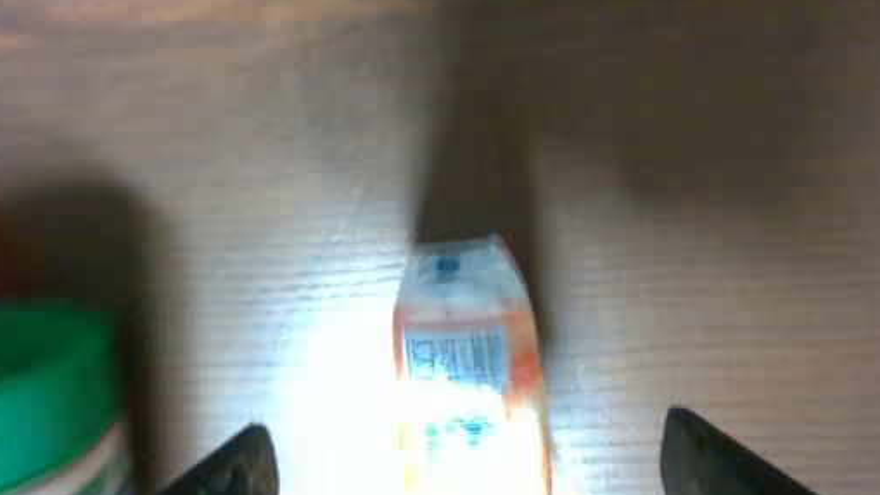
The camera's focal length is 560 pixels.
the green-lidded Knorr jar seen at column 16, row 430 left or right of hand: left
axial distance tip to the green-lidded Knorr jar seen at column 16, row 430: 1.8 cm
